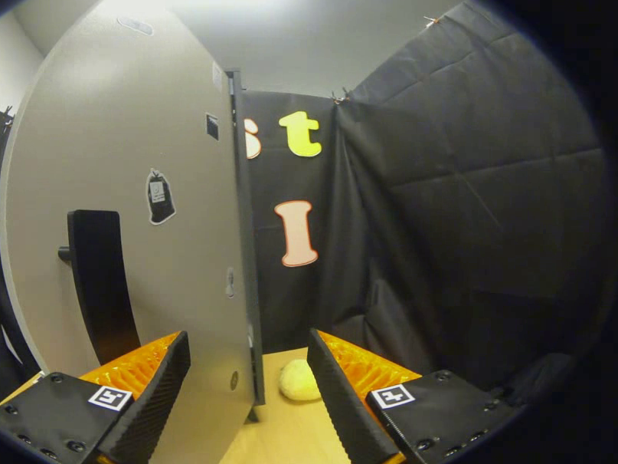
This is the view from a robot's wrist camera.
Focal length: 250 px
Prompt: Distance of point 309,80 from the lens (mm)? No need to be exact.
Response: 1380 millimetres

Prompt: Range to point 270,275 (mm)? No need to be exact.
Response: 1059 millimetres

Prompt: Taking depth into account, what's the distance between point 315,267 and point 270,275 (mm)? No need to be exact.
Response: 242 millimetres

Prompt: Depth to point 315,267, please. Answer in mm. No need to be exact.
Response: 1191 millimetres

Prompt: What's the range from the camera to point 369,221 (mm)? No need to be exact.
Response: 1253 millimetres

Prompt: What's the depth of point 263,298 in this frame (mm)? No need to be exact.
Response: 1036 millimetres

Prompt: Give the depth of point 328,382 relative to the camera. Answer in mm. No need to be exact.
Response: 102 millimetres

